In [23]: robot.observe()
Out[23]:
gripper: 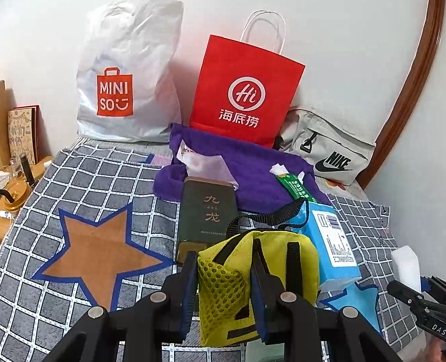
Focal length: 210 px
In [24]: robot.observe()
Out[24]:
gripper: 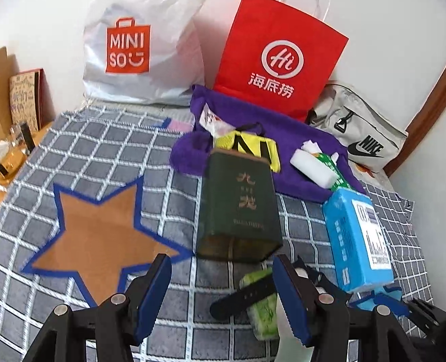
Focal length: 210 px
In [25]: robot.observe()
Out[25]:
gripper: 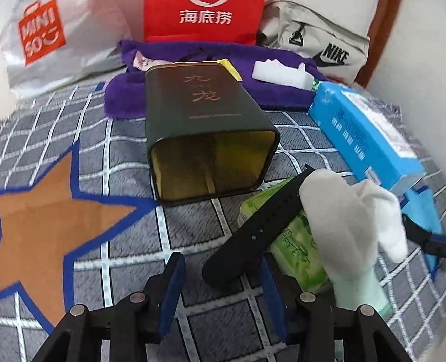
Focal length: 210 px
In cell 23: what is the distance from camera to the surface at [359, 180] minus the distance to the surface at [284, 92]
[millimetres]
312
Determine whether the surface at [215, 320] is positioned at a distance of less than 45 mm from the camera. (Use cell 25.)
No
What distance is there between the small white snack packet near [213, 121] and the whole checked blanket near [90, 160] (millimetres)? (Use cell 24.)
214
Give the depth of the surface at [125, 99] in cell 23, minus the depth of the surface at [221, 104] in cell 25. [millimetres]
226
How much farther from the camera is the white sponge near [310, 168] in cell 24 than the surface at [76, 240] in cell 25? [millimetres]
219
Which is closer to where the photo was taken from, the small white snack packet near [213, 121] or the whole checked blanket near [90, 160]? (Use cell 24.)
whole checked blanket
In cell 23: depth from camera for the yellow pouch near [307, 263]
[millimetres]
139
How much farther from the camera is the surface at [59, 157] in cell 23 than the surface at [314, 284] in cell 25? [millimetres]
229
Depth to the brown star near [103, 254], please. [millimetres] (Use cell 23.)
235
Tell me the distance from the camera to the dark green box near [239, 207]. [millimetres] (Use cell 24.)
200
